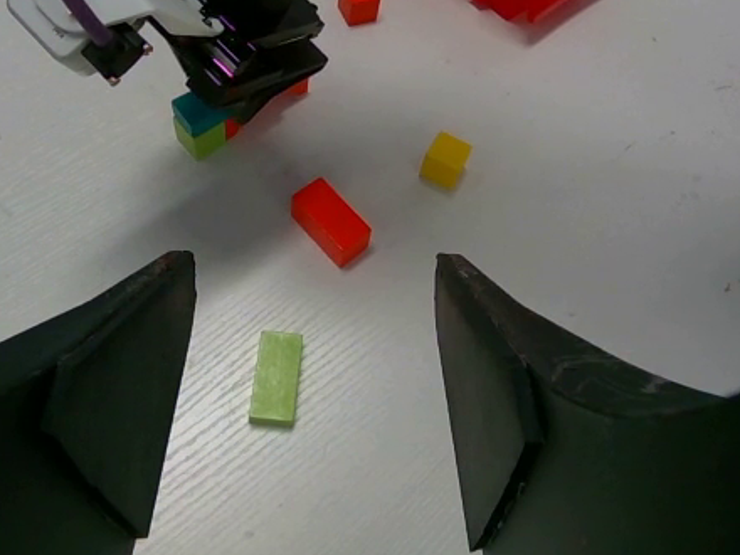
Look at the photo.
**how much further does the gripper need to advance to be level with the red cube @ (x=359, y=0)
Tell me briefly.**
Around 35.9 centimetres to go.

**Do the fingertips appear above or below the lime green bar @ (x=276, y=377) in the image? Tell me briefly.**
In the image, the fingertips are above the lime green bar @ (x=276, y=377).

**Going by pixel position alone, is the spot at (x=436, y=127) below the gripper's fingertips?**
No.

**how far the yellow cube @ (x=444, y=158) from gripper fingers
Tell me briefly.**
Around 30.5 centimetres, I'd say.

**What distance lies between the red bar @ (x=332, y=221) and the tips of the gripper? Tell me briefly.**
About 26.0 centimetres.

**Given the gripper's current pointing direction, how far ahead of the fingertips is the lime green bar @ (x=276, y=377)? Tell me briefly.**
7.2 centimetres or so.

